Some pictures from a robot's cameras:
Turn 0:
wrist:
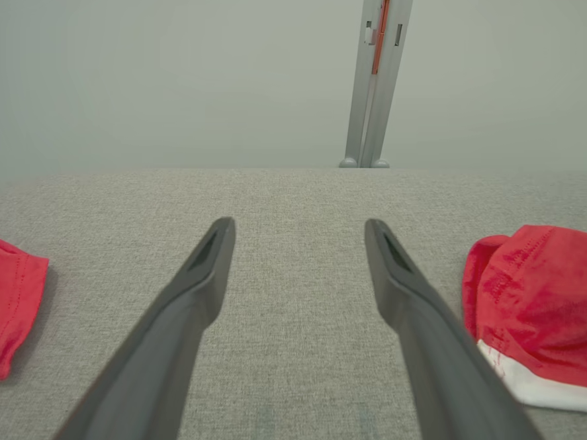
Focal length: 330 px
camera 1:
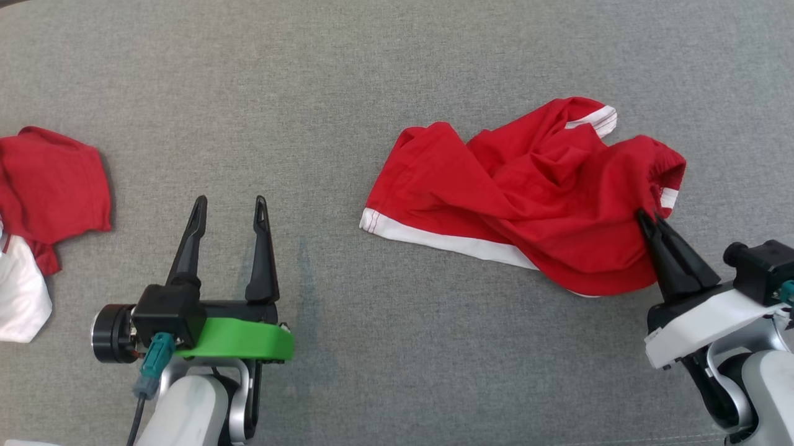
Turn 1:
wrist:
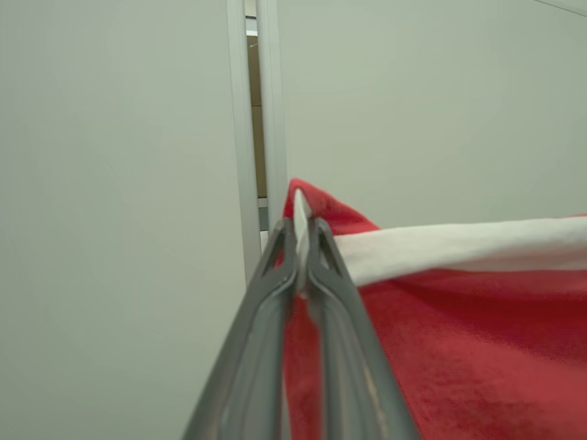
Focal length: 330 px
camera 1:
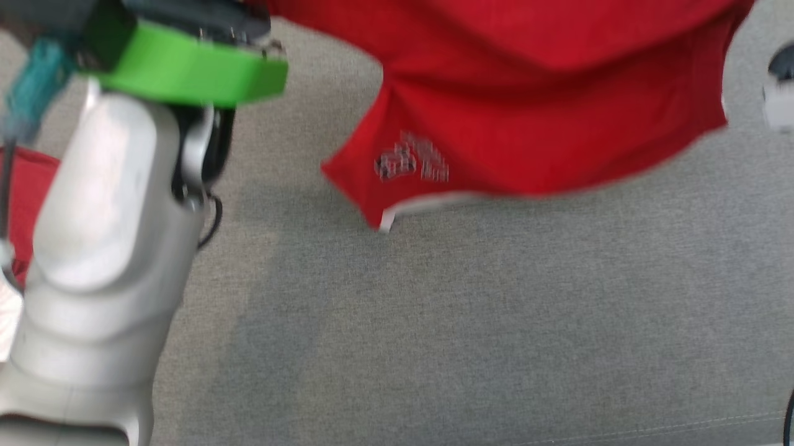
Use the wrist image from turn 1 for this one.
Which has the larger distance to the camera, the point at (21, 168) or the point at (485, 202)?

The point at (485, 202).

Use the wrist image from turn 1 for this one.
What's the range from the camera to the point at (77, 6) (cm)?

49 cm.

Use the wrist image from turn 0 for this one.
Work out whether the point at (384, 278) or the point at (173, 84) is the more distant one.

The point at (173, 84).

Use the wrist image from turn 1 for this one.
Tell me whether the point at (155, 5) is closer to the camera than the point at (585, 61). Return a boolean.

True

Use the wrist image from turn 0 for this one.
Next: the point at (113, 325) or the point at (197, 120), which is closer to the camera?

The point at (113, 325).

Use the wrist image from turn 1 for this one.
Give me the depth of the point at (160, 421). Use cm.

51 cm.

